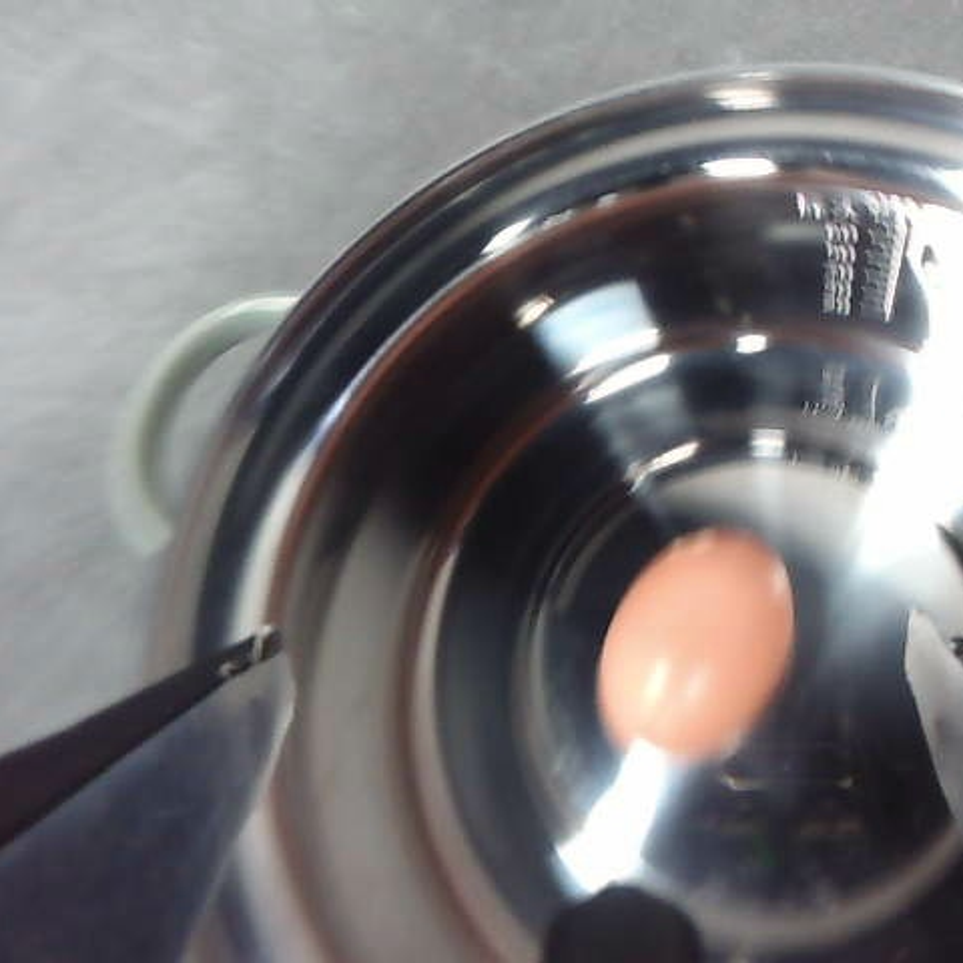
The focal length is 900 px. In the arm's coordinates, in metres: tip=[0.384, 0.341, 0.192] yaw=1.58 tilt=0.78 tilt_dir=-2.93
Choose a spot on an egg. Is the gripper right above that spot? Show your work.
Egg: at (697, 638)
Going straight down, the gripper lands at: (674, 726)
Gap right in the picture ≈ 0.007 m
Gap up in the picture ≈ 0.019 m
Picture right, in the arm's axes = (cos(yaw), sin(yaw)) = (cos(1.58), sin(1.58)) = (-0.009, 1.000)
Picture up, in the arm's axes = (-sin(yaw), cos(yaw)) = (-1.000, -0.009)
Move = gap right × picture right + gap up × picture up = 0.007 × (-0.009, 1.000) + 0.019 × (-1.000, -0.009) = (-0.019, 0.007) m
Target = tip + move = (0.384, 0.341) + (-0.019, 0.007) = (0.365, 0.348) m
Distance to move = √((-0.019)² + 0.007²) = 0.02025 m
Lined up (within 0.02 m)? 0.02025 ≥ 0.02, so no
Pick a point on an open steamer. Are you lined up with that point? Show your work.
Open steamer: at (612, 504)
Going straight down, the gripper lands at: (674, 726)
Gap right in the picture ≈ -0.020 m
Gap up in the picture ≈ 0.069 m
Picture right, in the arm's axes = (cos(yaw), sin(yaw)) = (cos(1.58), sin(1.58)) = (-0.009, 1.000)
Picture up, in the arm's axes = (-sin(yaw), cos(yaw)) = (-1.000, -0.009)
Move = gap right × picture right + gap up × picture up = -0.020 × (-0.009, 1.000) + 0.069 × (-1.000, -0.009) = (-0.069, -0.021) m
Target = tip + move = (0.384, 0.341) + (-0.069, -0.021) = (0.315, 0.320) m
Distance to move = √((-0.069)² + (-0.021)²) = 0.072 m
Lined up (within 0.02 m)? 0.072 ≥ 0.02, so no
